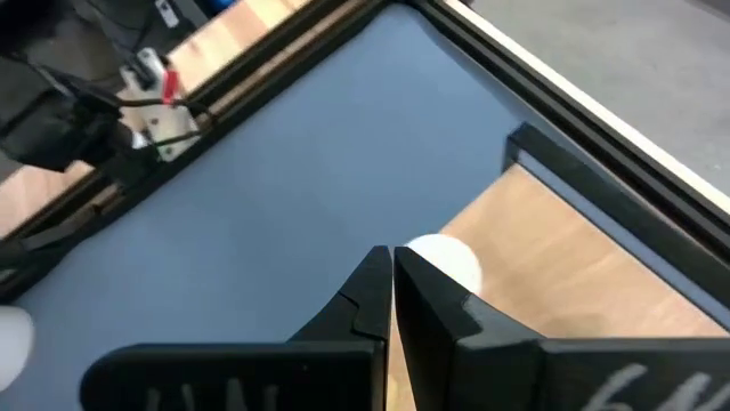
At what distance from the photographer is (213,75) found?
1.450ft

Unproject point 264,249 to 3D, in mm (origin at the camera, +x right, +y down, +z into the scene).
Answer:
(-95, 45, 369)

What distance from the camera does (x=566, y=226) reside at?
163 mm

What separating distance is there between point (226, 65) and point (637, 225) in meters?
0.441

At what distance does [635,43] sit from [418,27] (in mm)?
1158

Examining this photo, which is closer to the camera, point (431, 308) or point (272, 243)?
point (431, 308)

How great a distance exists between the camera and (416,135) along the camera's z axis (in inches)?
14.46

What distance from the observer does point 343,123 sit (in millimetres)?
394

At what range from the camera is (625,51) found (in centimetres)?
116.8

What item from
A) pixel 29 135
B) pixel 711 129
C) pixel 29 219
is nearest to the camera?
pixel 29 135

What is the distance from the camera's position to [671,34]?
1.152 meters

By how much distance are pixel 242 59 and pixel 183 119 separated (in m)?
0.098

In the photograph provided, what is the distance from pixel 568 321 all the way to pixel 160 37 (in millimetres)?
1740

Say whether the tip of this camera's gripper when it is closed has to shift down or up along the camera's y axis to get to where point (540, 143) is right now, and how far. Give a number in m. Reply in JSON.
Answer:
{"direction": "up", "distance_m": 0.043}

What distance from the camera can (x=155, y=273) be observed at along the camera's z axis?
394 mm

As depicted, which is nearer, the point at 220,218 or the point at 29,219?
the point at 220,218

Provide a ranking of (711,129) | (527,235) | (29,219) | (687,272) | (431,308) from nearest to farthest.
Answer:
(431,308) → (687,272) → (527,235) → (29,219) → (711,129)

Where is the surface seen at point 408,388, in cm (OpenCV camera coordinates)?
(2.1, 8.0, 15.9)

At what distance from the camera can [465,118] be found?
0.360 metres

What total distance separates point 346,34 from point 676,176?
34.6 centimetres

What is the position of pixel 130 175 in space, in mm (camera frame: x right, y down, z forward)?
(-254, -32, 408)

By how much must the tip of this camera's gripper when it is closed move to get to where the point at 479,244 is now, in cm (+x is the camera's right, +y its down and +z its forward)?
(4.5, 0.0, 6.3)

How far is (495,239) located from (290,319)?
0.227 m

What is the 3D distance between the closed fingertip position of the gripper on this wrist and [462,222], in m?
0.079

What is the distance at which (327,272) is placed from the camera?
34.3cm

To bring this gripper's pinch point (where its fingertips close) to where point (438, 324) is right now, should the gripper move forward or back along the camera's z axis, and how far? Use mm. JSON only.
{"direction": "back", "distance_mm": 43}
